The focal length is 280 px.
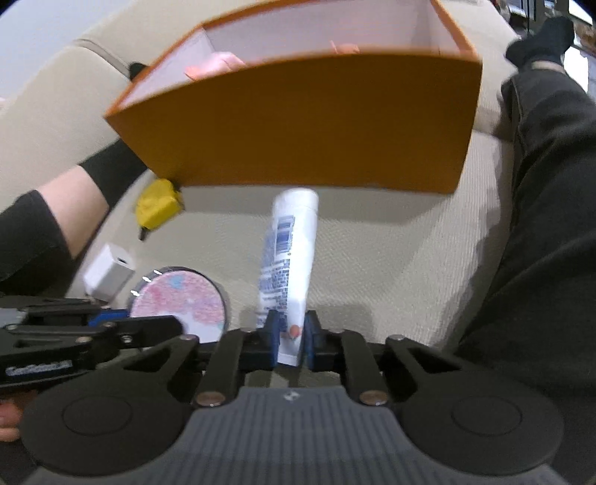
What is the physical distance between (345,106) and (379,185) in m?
0.072

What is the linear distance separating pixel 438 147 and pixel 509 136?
0.465ft

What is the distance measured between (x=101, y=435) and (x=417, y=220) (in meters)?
0.202

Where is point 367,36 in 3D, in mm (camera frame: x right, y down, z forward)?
(80, -251, 247)

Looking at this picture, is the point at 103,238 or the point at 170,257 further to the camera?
the point at 103,238

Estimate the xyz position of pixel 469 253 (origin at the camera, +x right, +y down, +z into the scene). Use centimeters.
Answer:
(11.6, 0.2, 16.3)

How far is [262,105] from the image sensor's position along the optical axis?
15.1 centimetres

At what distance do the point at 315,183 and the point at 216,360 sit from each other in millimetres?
167

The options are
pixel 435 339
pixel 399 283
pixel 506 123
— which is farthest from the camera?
pixel 506 123

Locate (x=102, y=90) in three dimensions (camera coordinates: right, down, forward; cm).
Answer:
(-32.4, -26.5, 31.5)

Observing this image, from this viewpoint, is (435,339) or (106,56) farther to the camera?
(106,56)

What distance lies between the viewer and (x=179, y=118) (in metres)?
0.171

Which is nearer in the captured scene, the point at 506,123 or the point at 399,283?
the point at 399,283

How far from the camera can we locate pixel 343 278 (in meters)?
0.180

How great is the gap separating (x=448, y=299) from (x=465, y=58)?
0.452ft

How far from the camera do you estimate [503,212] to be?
167 mm

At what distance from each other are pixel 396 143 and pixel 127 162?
337 millimetres

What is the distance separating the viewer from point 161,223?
0.259 m

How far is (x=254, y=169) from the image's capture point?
0.214 metres

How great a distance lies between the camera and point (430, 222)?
0.591 feet

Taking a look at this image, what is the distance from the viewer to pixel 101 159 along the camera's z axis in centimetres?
28.7

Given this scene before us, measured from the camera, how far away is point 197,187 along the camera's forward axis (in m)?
0.262

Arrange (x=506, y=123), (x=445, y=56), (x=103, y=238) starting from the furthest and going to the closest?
1. (x=103, y=238)
2. (x=506, y=123)
3. (x=445, y=56)
